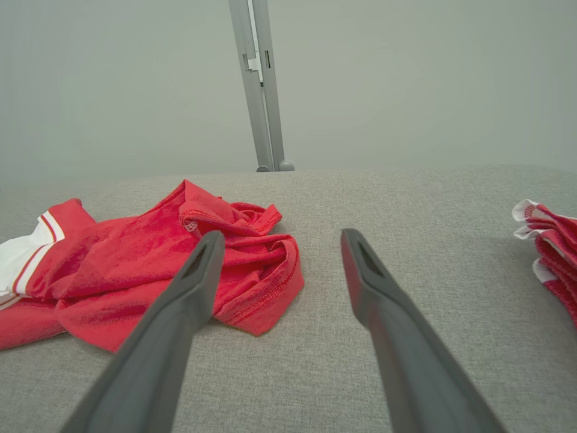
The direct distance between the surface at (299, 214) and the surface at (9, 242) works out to 340 mm.
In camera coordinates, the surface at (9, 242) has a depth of 319 mm.
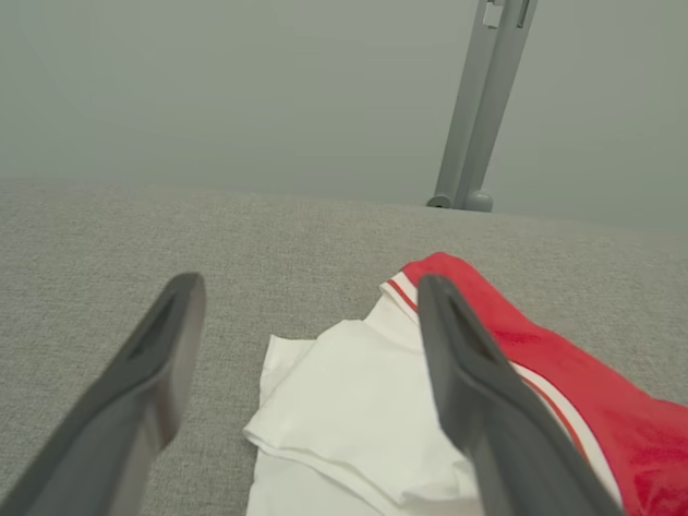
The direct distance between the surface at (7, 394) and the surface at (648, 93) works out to 786 mm.
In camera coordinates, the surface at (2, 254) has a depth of 321 mm.
